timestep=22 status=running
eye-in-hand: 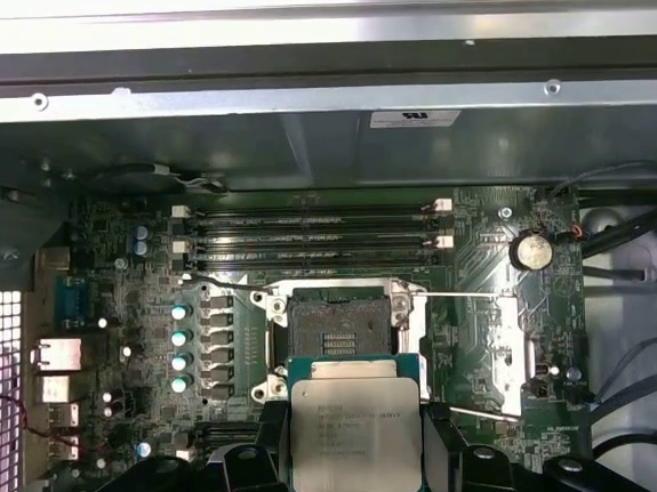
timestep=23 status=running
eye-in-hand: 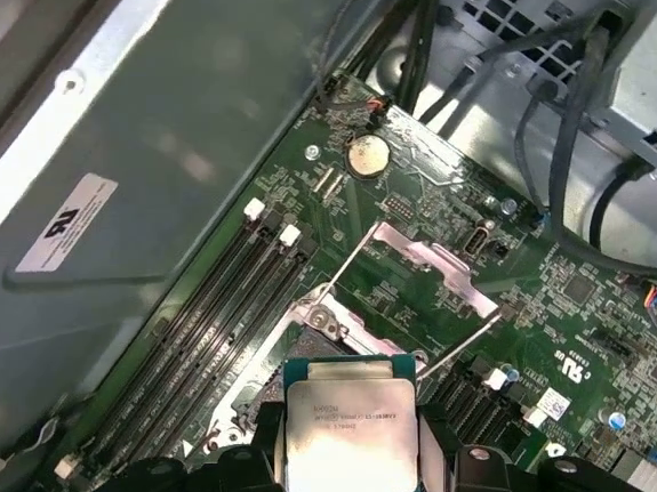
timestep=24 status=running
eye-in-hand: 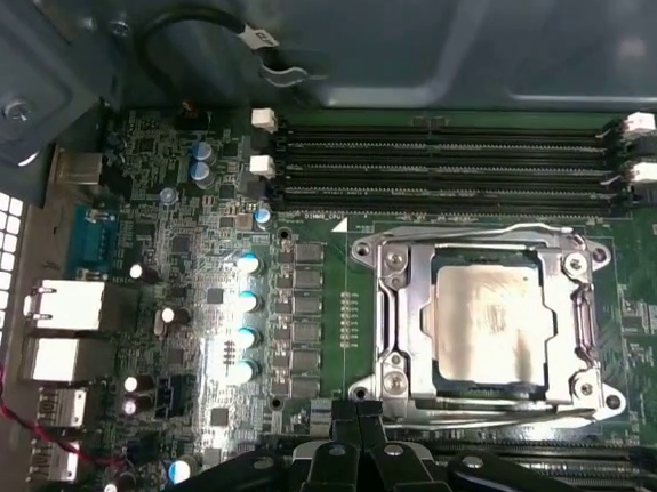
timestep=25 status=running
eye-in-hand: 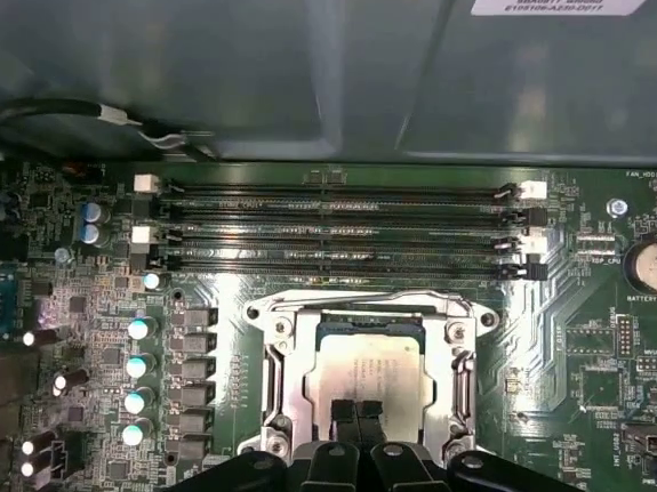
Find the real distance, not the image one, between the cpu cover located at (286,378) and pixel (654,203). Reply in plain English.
About 16.4 cm.
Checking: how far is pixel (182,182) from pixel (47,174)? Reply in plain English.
About 6.1 cm, straight-line.
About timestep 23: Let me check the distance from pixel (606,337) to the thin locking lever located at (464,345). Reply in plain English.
Around 6.8 cm, point to point.
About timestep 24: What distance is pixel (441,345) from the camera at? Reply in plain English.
Close to 16.9 cm.
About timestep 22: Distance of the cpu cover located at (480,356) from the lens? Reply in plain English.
Depth: 26.1 cm.
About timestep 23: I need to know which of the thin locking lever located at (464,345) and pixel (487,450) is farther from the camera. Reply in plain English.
The thin locking lever located at (464,345).
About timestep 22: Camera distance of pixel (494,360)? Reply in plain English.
It's about 26.0 cm away.
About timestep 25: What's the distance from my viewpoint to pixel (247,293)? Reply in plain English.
Roughly 18.5 cm from the viewpoint.
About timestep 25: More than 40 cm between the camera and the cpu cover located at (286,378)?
no
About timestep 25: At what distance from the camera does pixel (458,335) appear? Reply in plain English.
Looks like 17.6 cm.
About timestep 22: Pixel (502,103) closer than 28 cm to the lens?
yes
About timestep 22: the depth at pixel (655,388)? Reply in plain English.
Looks like 20.6 cm.
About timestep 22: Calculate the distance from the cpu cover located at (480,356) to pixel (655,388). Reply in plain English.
It comes to 8.3 cm.
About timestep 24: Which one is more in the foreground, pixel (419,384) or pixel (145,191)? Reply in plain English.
Pixel (419,384), by the look of it.
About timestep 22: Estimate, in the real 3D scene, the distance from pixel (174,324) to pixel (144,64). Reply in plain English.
17.7 cm or so.
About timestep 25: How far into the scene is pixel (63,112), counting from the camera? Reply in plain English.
It's roughly 13.8 cm from the lens.
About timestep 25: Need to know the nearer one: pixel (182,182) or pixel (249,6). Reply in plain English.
Pixel (249,6) is nearer.
